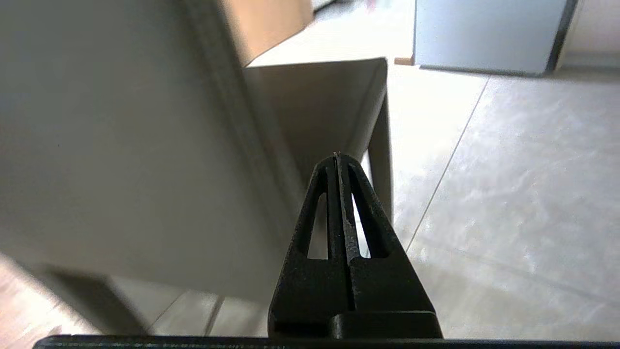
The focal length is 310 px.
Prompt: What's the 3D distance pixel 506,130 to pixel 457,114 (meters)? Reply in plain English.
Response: Looks like 0.20 m.

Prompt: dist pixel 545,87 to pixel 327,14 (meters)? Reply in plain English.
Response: Best guess: 2.03 m.

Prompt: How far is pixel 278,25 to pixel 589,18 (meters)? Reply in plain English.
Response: The distance is about 1.81 m.

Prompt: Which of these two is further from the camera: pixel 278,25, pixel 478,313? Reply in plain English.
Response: That would be pixel 278,25.

